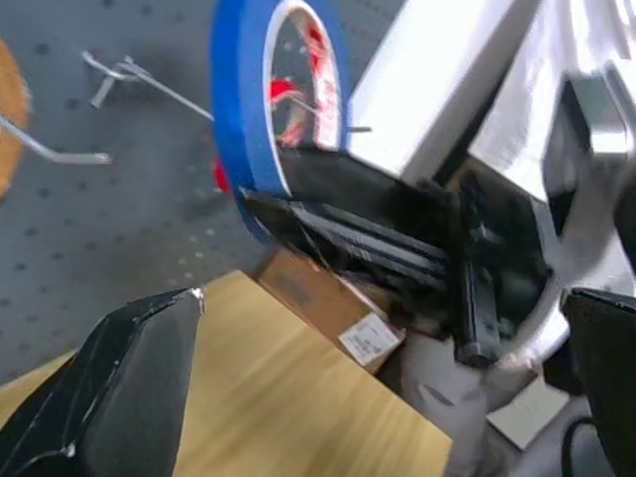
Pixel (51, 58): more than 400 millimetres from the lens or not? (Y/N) N
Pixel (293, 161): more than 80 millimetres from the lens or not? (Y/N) Y
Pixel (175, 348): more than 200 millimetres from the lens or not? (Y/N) N
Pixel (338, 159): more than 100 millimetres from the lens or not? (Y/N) Y
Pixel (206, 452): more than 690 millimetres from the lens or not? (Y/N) N
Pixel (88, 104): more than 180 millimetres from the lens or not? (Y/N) Y
